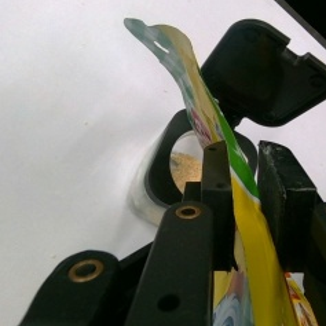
The distance from the camera to the point at x=138, y=208 is 271 mm.
Between the point at x=43, y=138 and the point at x=220, y=150, the lens is nearest to the point at x=220, y=150.
From the lens, the point at x=69, y=104 is about 279 mm away.
The photo places the point at x=88, y=56 at a depth of 297 mm.
Measured point to point, the point at x=69, y=104 and the point at x=138, y=208 are 110 mm apart.
